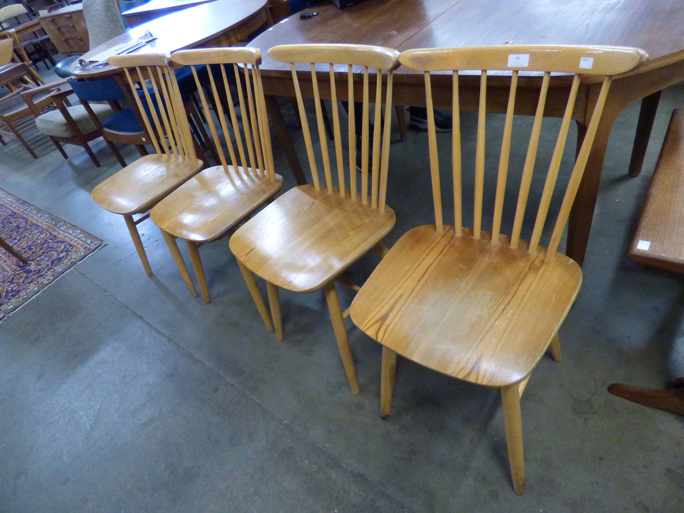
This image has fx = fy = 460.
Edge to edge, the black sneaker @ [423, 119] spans 10.5 cm.
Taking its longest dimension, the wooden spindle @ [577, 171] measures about 35.3 cm.
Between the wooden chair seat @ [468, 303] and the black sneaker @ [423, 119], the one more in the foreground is the wooden chair seat.
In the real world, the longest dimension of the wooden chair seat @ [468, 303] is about 41.4 cm.
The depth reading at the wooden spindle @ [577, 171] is 83.7 cm.
